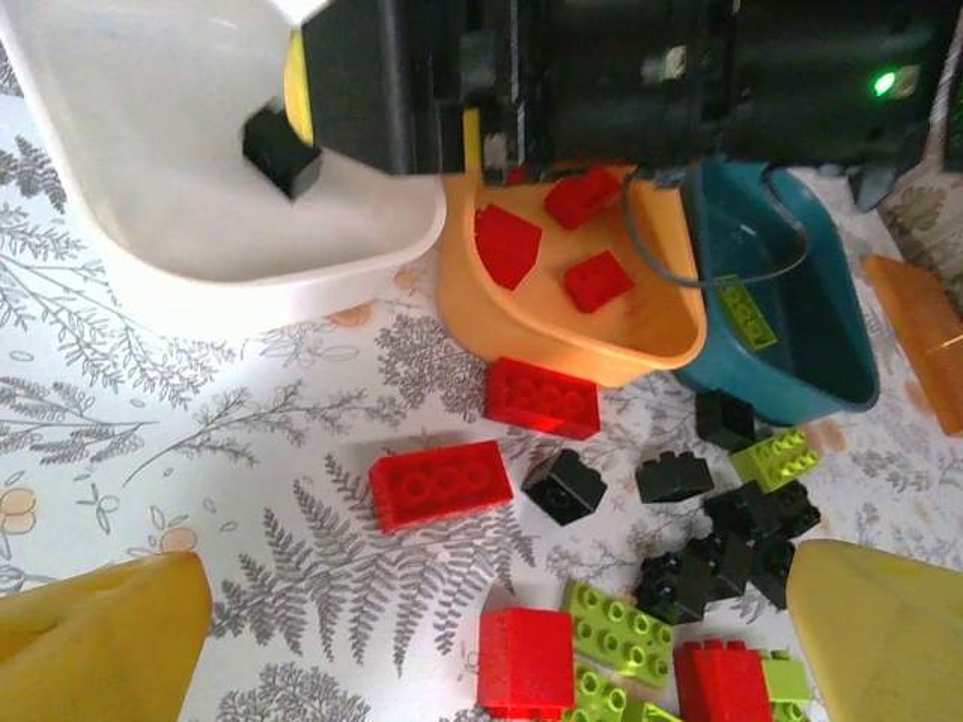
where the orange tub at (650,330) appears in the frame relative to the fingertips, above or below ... above
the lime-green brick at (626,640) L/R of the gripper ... right
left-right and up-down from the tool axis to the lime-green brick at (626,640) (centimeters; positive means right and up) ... 7, -18
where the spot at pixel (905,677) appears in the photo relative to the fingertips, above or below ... below
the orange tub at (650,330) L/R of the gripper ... right
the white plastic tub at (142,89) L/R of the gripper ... left
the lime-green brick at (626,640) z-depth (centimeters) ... 30
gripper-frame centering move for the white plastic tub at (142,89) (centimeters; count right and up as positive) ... -20, 7
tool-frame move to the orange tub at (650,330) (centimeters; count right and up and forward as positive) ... 11, -8, 29
